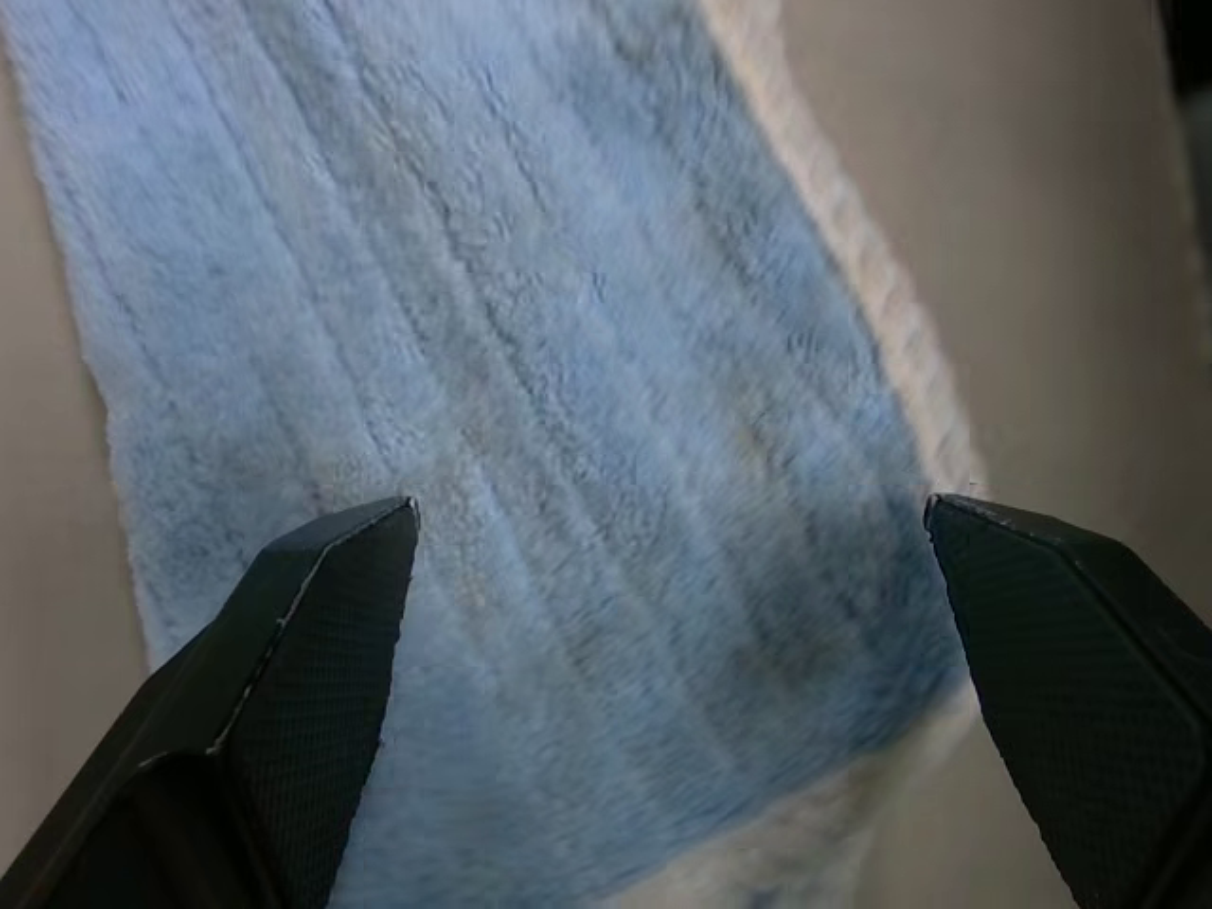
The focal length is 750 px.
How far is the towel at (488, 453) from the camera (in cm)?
10.6
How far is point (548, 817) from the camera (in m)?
0.095
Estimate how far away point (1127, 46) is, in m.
0.123
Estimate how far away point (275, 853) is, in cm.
6.1
